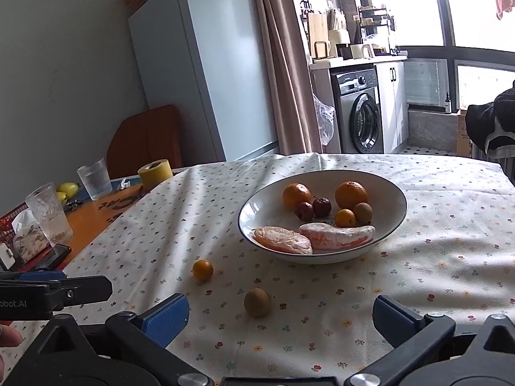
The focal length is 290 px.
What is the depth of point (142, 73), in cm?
124.8
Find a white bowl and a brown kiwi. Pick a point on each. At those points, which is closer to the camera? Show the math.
White bowl: pixel (396, 199), depth ≈ 34.7 cm
Brown kiwi: pixel (257, 302), depth ≈ 26.3 cm
Depths: 26.3 < 34.7
Closer to the camera: brown kiwi
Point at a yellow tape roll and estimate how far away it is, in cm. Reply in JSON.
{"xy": [154, 173], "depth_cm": 64.1}
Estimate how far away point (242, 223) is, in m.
0.357
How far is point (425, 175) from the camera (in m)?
0.464
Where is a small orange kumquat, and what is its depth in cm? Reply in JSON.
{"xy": [203, 269], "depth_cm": 32.7}
